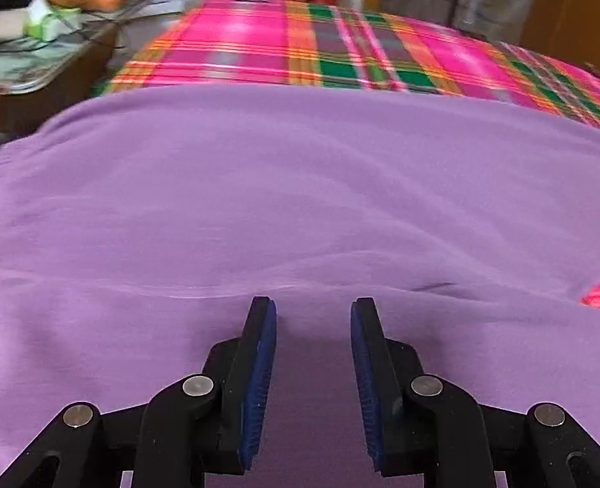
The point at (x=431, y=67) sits 37.6 cm from the camera.
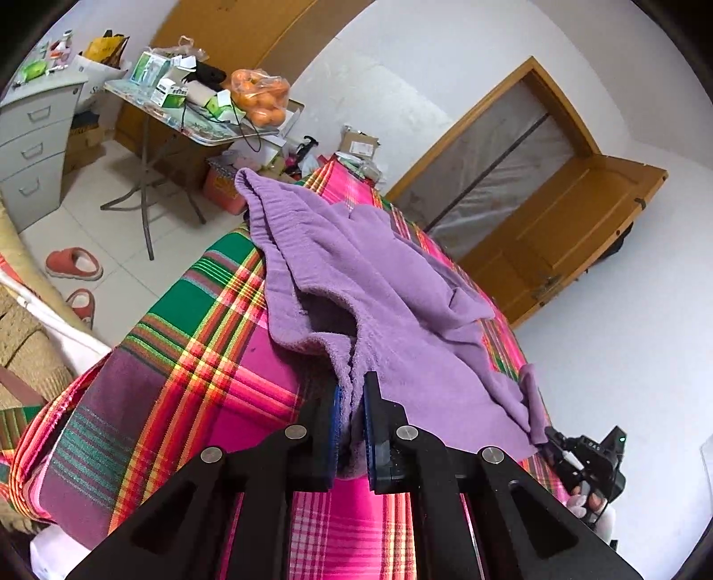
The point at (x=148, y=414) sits 9.2 cm from the camera.
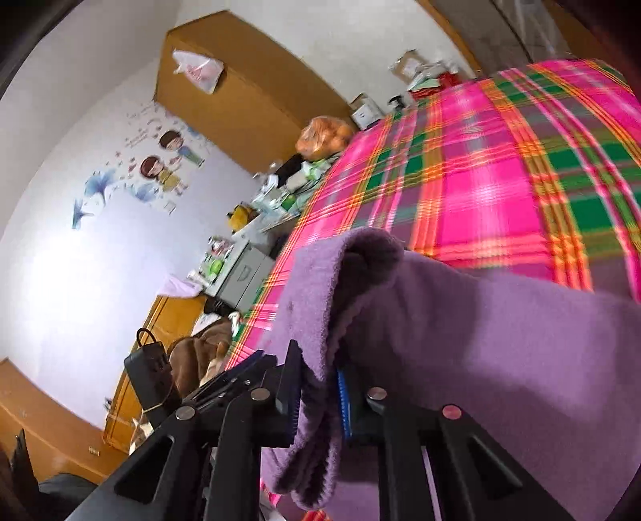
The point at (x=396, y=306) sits 15.6 cm from the camera.
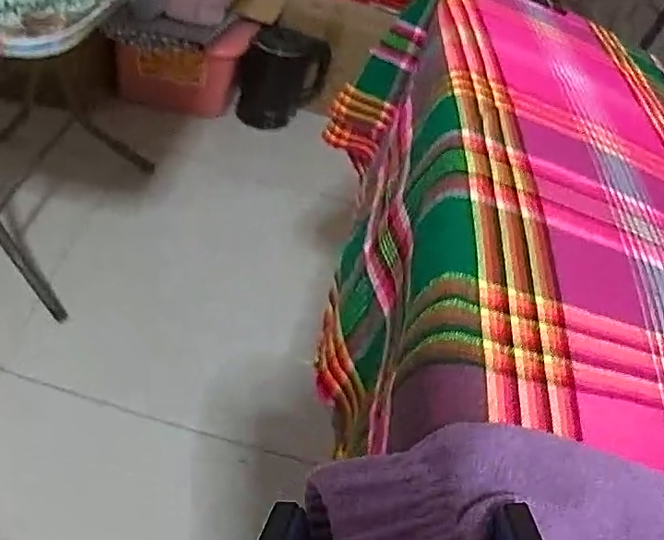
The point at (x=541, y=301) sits 17.7 cm from the camera.
